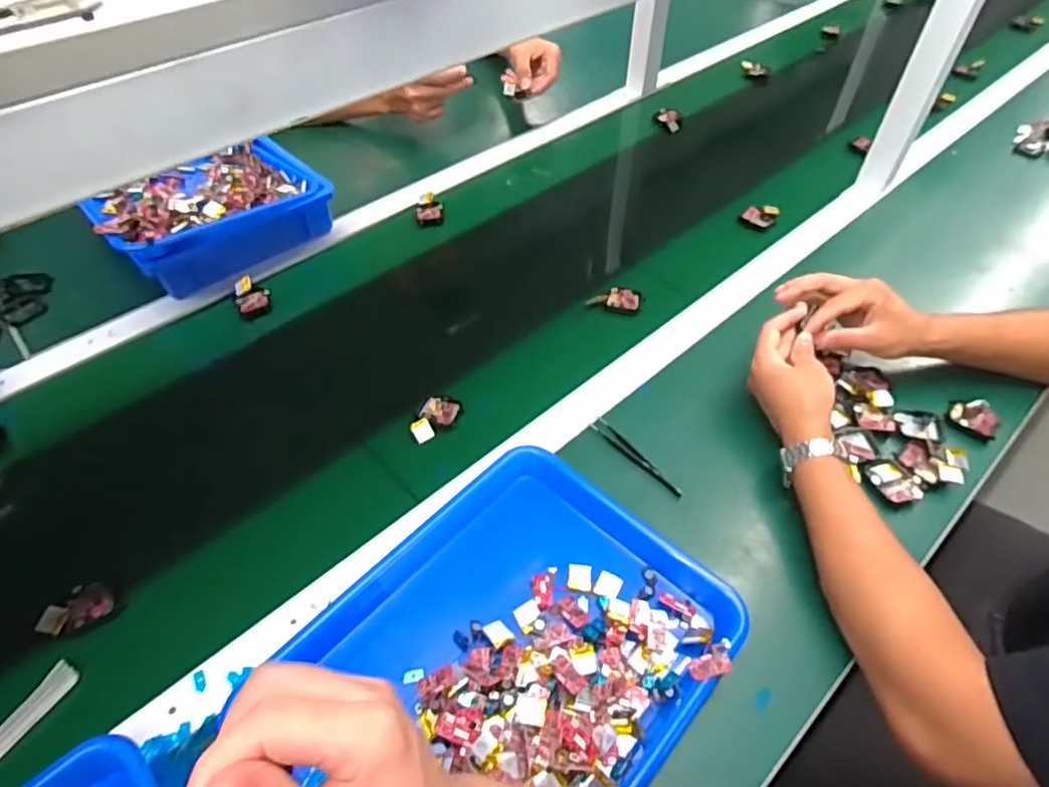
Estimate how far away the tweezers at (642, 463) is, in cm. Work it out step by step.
Edges: (594, 421), (682, 496)
True span across the view ~ 11.2 cm
Span in the image = sqrt((682 - 594)**2 + (496 - 421)**2) = 116 px
Focal length ~ 630 px
Depth = focal length * true span / span in the image = 630 * 11.2 / 116 = 60.8 cm
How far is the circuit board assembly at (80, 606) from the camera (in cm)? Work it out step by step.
Edges: (34, 630), (115, 594)
True span across the view ~ 7.4 cm
Span in the image = sqrt((115 - 34)**2 + (630 - 594)**2) = 89 px
Depth = focal length * true span / span in the image = 630 * 7.4 / 89 = 52.4 cm
